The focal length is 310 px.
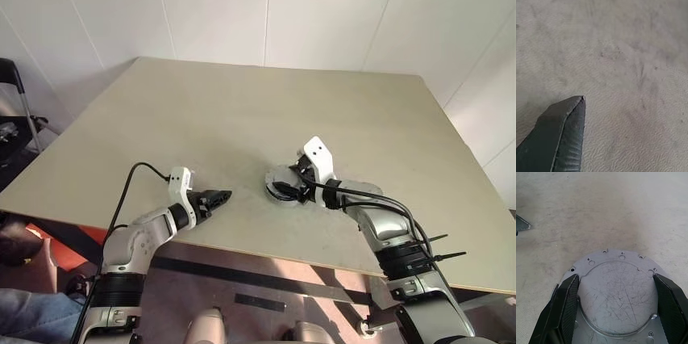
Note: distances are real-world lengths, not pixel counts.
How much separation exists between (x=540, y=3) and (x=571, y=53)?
0.068 ft

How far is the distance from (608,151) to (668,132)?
0.89 inches

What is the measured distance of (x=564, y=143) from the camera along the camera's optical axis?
0.076m

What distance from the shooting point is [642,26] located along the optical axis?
4.85 inches

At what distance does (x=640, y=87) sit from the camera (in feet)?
0.340

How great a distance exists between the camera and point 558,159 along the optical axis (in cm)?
6.8

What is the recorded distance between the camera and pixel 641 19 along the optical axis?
12.5cm

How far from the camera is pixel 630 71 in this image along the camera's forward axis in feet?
0.349

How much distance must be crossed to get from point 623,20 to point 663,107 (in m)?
0.040

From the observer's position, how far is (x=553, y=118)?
85 mm

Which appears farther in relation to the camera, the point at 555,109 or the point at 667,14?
the point at 667,14

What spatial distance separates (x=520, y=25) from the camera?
3.69 inches

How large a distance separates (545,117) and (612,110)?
1.9 cm

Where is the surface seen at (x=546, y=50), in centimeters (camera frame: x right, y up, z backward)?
(-1.6, 1.0, -9.2)

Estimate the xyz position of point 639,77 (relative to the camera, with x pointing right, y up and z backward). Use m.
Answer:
(0.013, 0.003, -0.106)

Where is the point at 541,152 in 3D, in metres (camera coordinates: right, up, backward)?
(-0.013, -0.014, -0.068)

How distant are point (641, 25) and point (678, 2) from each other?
1.30 inches

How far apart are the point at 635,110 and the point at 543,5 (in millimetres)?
46

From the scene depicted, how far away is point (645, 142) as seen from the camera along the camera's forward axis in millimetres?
90
